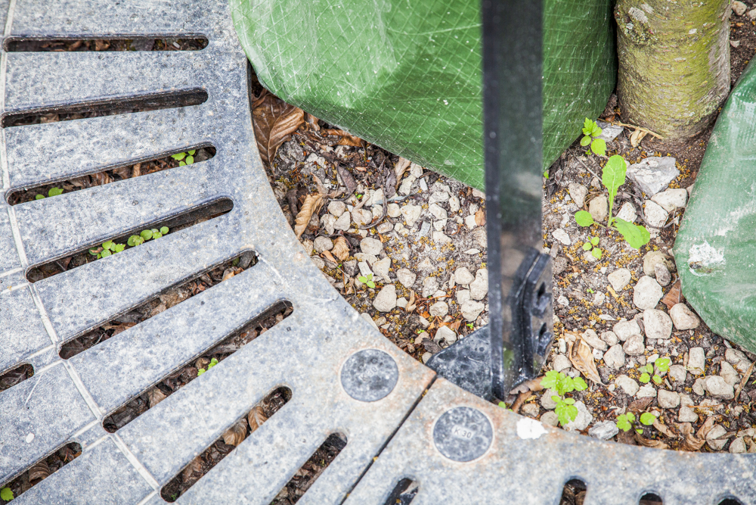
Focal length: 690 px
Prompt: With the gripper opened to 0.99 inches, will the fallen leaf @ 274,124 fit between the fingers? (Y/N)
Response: N.

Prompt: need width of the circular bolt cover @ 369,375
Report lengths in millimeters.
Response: 54 millimeters.

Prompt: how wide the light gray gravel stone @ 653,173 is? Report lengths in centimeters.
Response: 3.6 centimeters.

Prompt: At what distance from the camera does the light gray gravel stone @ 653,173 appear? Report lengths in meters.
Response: 0.688 meters.

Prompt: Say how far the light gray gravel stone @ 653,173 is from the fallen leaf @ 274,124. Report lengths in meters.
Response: 0.398 meters.

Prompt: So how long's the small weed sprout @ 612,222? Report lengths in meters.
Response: 0.084 meters.

